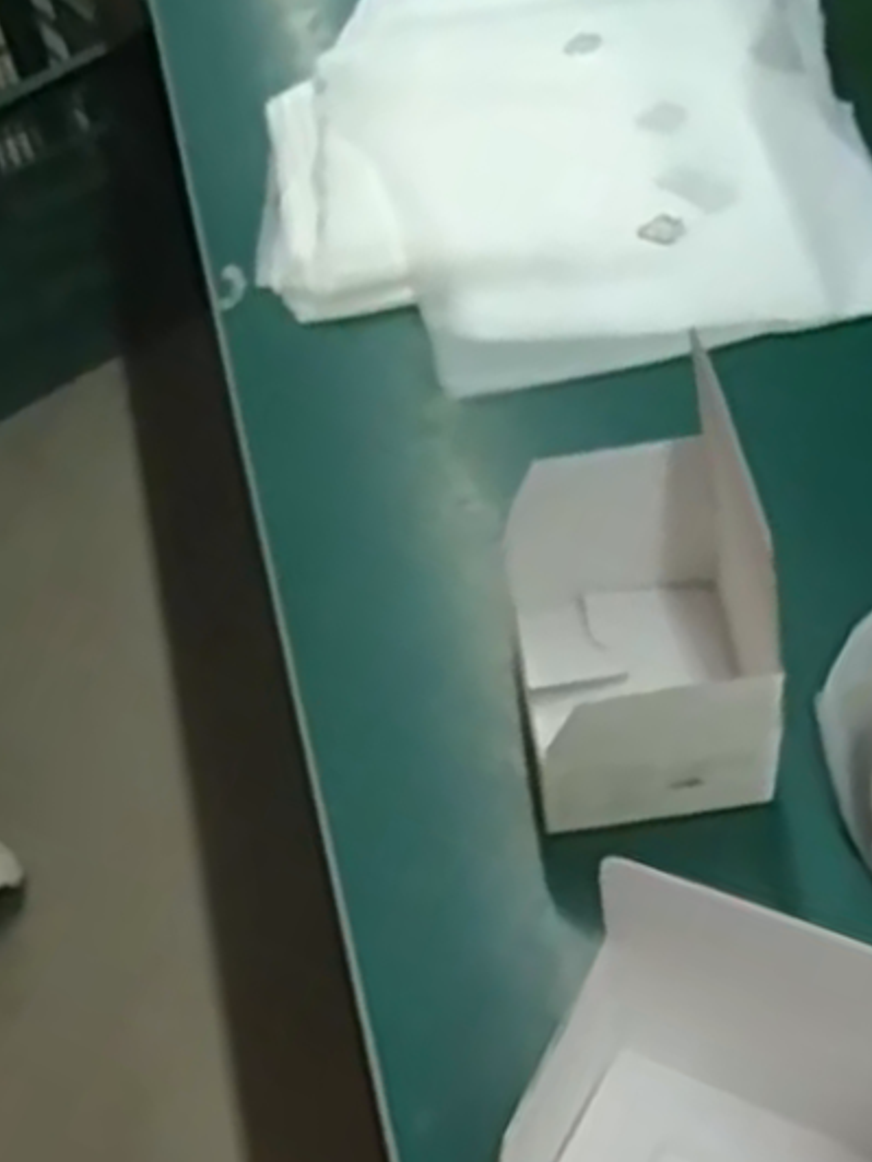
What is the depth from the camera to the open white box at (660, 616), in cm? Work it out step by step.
Opposite edges: (698, 343), (767, 803)
Actual size parallel to the image plane ≈ 23.6 cm
Apparent size = √((767 − 698)² + (803 − 343)²) = 465 px
Focal length ≈ 1570 px
Depth = focal length × actual size ÷ apparent size = 1570 × 23.6 ÷ 465 = 79.7 cm
